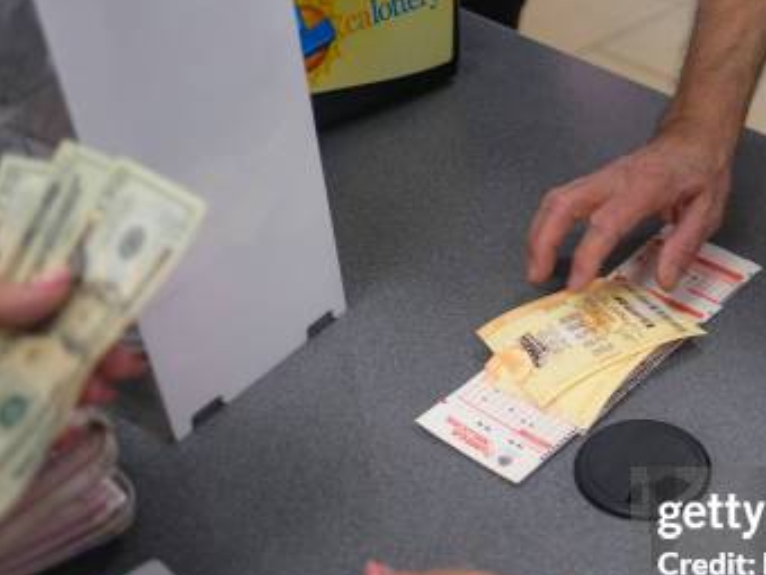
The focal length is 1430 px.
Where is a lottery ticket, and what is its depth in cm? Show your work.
Pixel: (589, 397)
Edges: (453, 447), (742, 258)
Span in the image = sqrt((742 - 453)^2 + (447 - 258)^2) = 345 px
Actual span ≈ 18.7 cm
Depth = focal length * actual span / span in the image = 1430 * 18.7 / 345 = 77.5 cm
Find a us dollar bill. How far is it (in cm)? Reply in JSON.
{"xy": [52, 357], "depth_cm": 60.9}
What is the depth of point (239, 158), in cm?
73.0
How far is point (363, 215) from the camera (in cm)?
93.3
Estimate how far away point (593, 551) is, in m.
0.711
